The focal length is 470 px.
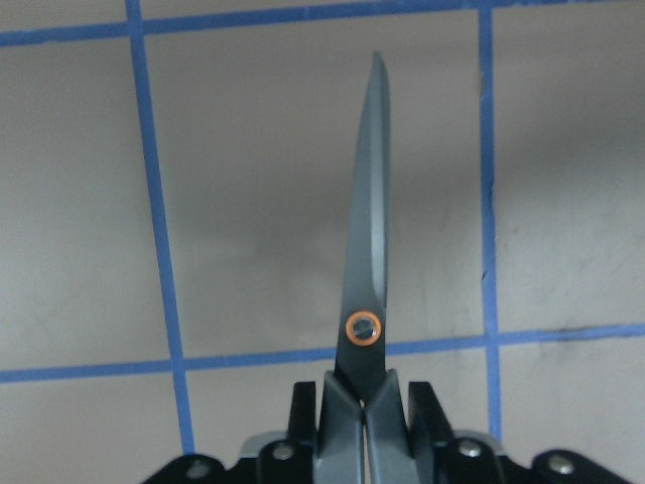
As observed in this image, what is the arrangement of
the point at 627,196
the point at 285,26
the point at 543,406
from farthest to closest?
1. the point at 543,406
2. the point at 627,196
3. the point at 285,26

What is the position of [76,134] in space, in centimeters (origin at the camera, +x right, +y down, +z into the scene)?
(-17.8, -7.6, 33.0)

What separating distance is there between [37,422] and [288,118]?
0.305 meters

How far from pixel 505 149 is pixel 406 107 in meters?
0.078

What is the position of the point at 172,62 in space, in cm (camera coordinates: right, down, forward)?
(-10.7, -12.4, 32.3)

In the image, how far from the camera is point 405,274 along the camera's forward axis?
34.8 cm

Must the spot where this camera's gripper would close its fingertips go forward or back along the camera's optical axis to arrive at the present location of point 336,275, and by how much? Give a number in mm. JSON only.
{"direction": "forward", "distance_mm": 187}

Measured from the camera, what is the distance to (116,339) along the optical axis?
0.353 m

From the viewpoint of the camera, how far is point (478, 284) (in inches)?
13.79

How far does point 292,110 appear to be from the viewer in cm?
32.9

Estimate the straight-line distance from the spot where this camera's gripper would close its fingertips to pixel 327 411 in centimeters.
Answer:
2.6

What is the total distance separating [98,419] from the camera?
363 mm

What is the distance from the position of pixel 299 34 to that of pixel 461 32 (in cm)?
11.2

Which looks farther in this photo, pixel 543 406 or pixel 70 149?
pixel 543 406

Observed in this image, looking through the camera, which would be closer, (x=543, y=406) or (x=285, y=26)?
(x=285, y=26)

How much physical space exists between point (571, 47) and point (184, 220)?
0.986 ft

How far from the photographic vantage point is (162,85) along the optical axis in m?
0.326

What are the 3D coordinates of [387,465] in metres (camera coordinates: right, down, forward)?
(0.017, 0.064, 0.133)

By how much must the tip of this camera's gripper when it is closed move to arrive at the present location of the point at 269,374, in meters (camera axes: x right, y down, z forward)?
(-0.056, 0.044, 0.198)

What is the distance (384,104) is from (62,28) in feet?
0.929

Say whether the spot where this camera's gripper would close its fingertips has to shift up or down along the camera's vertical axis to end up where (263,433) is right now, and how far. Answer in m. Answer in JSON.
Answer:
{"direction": "down", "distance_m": 0.092}

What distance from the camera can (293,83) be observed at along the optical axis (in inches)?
12.86

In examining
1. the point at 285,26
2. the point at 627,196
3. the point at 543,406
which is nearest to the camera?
the point at 285,26

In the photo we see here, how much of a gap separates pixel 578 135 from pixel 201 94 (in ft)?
0.889

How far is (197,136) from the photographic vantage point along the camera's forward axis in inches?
13.04

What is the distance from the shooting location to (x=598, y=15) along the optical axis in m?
0.322

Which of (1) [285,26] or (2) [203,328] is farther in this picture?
(2) [203,328]
